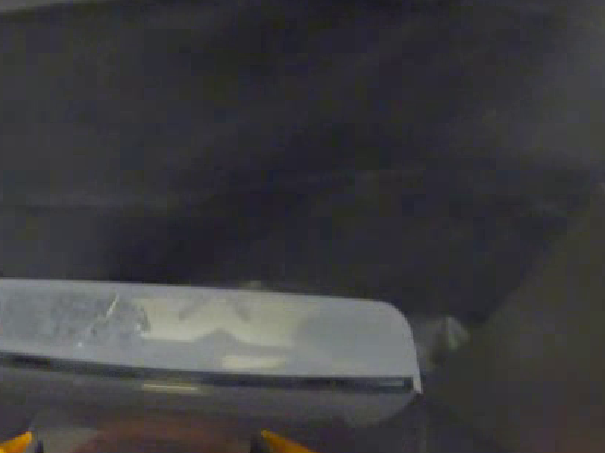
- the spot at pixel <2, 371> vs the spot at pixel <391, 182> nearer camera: The spot at pixel <2, 371>.
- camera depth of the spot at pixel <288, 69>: 0.49 metres.
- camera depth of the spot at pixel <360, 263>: 0.86 metres.
